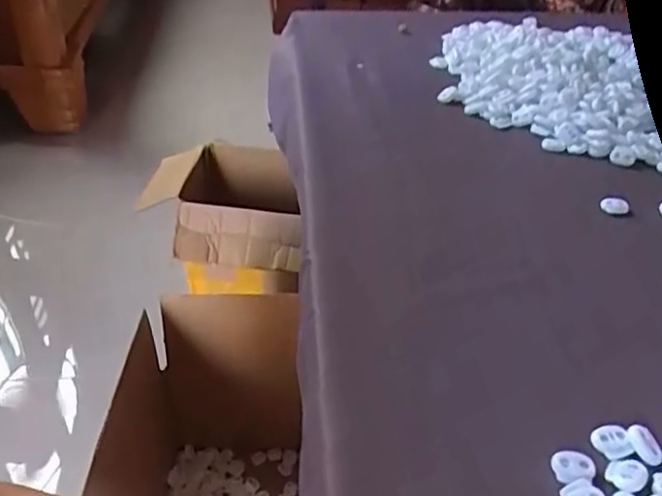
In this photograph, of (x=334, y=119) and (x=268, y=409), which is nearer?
(x=334, y=119)

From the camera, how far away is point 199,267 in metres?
1.061

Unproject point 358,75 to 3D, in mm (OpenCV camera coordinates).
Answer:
(33, -209, 756)

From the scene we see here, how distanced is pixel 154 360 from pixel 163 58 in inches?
70.62

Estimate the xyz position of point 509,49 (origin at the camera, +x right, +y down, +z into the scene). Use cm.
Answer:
(20.9, -23.2, 73.4)

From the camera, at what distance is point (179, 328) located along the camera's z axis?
0.790 meters

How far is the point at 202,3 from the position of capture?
248.0cm

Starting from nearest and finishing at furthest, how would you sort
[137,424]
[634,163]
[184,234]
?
[634,163], [137,424], [184,234]

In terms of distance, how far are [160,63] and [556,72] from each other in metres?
1.922

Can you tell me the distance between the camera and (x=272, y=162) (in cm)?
119.6

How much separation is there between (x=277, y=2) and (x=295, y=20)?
1953 millimetres

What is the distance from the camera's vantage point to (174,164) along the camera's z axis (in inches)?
48.72

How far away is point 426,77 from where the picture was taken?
2.463 feet

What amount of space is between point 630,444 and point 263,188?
3.098 feet

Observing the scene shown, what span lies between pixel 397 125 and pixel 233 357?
1.300ft

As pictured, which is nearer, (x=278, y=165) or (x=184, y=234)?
(x=184, y=234)

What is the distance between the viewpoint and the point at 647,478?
1.085 feet

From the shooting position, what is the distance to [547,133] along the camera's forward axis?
2.087 ft

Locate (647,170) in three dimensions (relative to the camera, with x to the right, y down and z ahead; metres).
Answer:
(0.300, -0.073, 0.594)

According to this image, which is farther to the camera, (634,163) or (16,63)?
(16,63)

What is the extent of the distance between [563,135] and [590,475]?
38.8 centimetres

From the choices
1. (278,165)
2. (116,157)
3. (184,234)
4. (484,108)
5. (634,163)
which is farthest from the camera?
(116,157)

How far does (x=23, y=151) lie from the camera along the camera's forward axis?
5.446 feet
